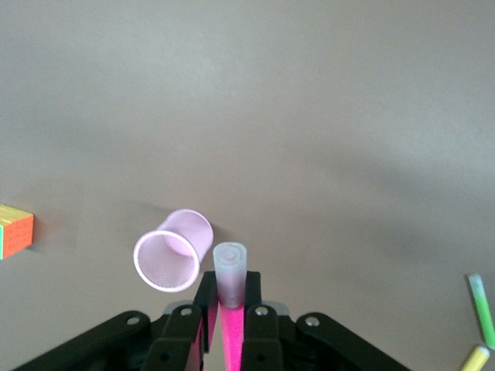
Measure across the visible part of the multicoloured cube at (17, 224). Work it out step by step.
True span ≈ 7.3 cm
Endpoints: (17, 209), (17, 252)
Span in the image = 252 - 209 = 43 px
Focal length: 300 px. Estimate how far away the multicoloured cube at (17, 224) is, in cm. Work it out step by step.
Distance from the camera = focal length · true span / span in the image = 300 · 7.3 / 43 = 50.9 cm
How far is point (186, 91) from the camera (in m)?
0.437
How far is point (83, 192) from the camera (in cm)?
49.9
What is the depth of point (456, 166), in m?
0.420
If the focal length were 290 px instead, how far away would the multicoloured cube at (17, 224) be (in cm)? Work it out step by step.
Distance from the camera = focal length · true span / span in the image = 290 · 7.3 / 43 = 49.2 cm
